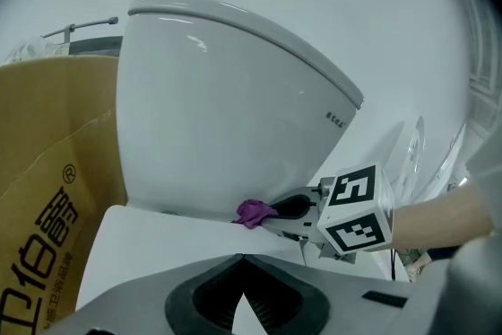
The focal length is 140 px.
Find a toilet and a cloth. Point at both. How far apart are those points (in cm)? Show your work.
Toilet: pixel (223, 110), depth ≈ 15.3 cm
Cloth: pixel (255, 212), depth ≈ 23.6 cm
Offset in the image plane ≈ 14.5 cm
Depth offset = 23.6 - 15.3 = 8.3 cm
Straight-line distance = sqrt(offset in the image plane^2 + depth offset^2) = sqrt(14.5^2 + 8.3^2) = 16.7 cm
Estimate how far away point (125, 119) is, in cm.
13.6
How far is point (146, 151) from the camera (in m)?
0.171
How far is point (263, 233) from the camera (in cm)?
24.8
